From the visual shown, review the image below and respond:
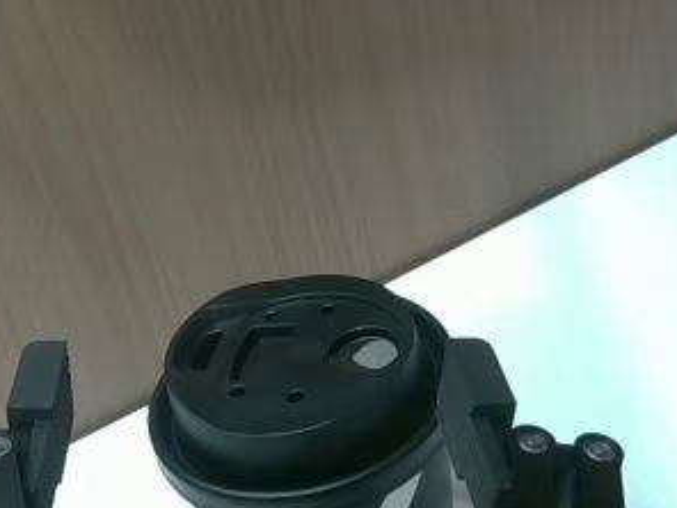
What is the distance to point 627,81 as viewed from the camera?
518 mm

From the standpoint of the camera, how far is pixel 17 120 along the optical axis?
1.140 feet

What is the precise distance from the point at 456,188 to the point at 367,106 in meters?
0.076

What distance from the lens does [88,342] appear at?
0.400 metres

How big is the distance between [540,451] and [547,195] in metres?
0.372

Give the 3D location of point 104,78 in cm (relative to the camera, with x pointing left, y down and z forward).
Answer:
(9.7, -7.2, 36.0)

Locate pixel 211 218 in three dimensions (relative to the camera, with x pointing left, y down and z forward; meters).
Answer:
(0.059, -0.016, 0.411)

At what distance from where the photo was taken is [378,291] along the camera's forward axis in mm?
266

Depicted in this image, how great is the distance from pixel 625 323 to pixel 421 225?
115mm

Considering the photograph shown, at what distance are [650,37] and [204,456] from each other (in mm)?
389

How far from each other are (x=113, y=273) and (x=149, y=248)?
0.020 m

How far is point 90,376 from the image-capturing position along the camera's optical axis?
406 mm

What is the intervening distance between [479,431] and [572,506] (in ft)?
0.064

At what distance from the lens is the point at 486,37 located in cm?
45.6

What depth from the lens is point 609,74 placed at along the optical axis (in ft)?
1.668

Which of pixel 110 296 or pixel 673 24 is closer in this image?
pixel 110 296

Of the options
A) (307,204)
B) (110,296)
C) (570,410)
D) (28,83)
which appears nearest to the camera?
(28,83)

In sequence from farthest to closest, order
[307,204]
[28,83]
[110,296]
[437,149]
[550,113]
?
1. [550,113]
2. [437,149]
3. [307,204]
4. [110,296]
5. [28,83]

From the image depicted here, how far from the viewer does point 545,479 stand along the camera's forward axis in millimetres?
157

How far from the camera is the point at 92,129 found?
1.198 feet

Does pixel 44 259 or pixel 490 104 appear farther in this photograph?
pixel 490 104

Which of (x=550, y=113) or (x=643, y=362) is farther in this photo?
(x=550, y=113)

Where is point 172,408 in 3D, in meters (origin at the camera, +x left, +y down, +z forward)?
(0.045, 0.041, 0.242)
